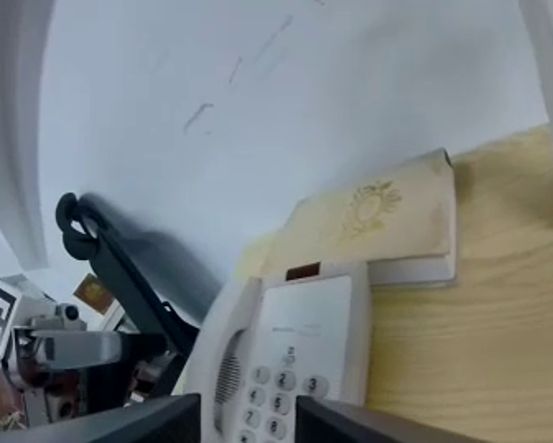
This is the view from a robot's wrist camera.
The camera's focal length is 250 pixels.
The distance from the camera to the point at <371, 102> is 30cm.
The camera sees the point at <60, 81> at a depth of 40cm.
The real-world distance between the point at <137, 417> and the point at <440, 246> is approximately 22cm.
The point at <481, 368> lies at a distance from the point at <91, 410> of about 36cm.
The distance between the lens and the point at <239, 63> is 32cm.
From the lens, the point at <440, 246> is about 18cm away.
